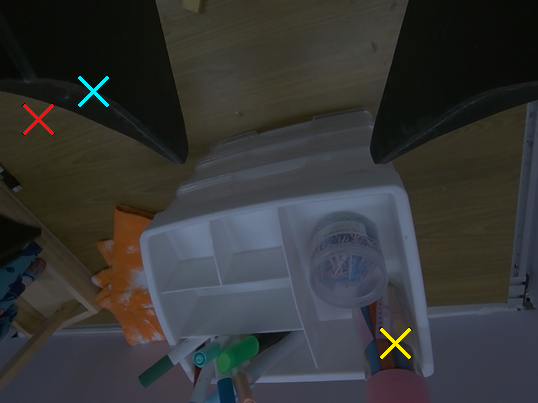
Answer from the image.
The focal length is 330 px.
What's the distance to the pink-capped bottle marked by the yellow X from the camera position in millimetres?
251
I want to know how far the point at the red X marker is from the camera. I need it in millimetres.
523
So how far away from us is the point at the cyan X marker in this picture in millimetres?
72
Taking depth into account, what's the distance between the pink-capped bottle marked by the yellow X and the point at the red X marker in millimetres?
588
